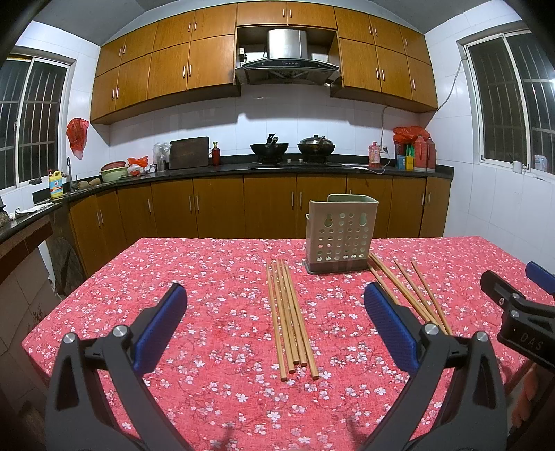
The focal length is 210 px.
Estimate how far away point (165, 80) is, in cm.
134.9
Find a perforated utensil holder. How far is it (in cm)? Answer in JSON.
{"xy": [340, 224], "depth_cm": 37.4}
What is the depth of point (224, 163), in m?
1.950
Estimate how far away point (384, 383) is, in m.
0.166
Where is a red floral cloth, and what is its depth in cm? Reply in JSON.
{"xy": [214, 382], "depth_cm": 17.9}
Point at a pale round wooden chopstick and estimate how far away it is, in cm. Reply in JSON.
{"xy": [315, 373], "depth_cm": 18.9}
